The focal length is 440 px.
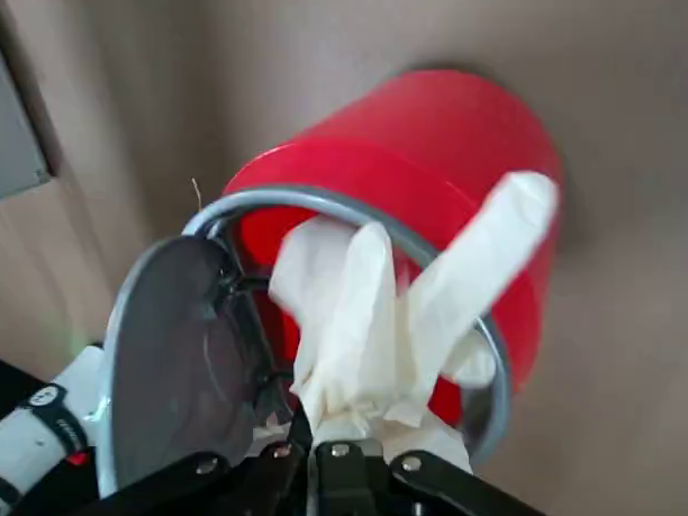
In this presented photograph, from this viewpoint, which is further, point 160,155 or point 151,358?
point 160,155

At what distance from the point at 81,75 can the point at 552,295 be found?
1.716 feet

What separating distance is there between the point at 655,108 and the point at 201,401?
1.011 ft

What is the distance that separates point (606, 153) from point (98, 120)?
507 millimetres

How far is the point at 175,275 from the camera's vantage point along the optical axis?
0.172 meters

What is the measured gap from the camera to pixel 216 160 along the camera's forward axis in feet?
1.463

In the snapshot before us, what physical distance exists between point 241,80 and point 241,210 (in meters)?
0.251

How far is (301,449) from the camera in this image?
118 millimetres

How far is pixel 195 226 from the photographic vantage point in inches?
7.43

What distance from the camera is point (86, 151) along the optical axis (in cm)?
53.1

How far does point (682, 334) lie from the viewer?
327mm

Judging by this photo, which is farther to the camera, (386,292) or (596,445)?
(596,445)

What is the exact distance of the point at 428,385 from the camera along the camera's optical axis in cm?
13.3

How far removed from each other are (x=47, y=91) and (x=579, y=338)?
62.2 cm

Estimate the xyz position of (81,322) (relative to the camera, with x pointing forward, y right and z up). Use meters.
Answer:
(0.780, -0.471, -0.115)

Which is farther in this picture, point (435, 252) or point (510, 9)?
point (510, 9)

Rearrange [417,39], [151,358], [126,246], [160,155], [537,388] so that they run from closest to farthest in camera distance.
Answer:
[151,358] < [417,39] < [537,388] < [160,155] < [126,246]

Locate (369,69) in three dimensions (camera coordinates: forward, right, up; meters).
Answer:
(0.331, 0.019, 0.144)

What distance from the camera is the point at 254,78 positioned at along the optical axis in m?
0.379

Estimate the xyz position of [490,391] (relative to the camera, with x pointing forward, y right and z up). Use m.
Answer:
(0.159, 0.054, -0.049)

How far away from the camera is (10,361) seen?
1.076 meters

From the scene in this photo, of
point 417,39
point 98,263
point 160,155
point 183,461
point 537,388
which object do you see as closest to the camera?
point 183,461

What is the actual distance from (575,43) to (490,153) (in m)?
0.133
